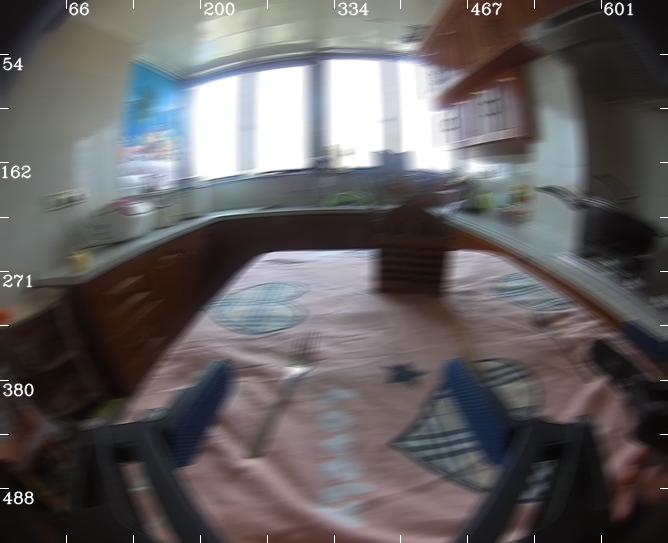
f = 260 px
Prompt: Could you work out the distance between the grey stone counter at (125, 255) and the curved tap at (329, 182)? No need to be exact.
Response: 1.6 metres.

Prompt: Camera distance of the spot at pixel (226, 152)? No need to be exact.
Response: 2.1 metres.

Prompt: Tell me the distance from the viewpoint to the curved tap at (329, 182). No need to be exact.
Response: 2.0 metres.

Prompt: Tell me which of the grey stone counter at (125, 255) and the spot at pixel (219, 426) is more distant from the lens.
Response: The grey stone counter at (125, 255).

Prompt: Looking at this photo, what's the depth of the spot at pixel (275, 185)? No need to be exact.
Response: 2.1 metres.

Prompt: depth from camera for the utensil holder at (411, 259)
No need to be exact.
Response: 0.5 metres.

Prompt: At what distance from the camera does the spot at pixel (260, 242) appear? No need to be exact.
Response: 1.7 metres.

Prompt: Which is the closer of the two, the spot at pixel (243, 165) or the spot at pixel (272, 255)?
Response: The spot at pixel (272, 255).

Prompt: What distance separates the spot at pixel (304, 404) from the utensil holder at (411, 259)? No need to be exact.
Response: 0.3 metres.

